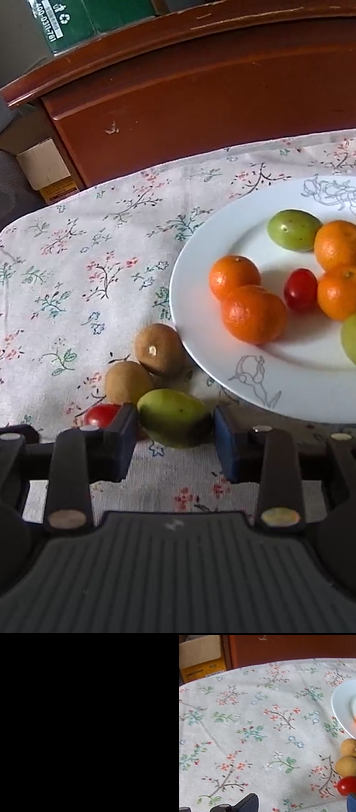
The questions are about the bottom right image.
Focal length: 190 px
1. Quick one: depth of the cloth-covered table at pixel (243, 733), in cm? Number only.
25
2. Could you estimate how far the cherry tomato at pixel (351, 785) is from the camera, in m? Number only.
0.17
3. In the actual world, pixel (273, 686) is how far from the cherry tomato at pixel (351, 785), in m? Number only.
0.22
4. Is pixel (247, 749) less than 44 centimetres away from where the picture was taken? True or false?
true
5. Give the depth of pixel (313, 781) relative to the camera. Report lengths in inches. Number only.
8
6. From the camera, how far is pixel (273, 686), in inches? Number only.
13
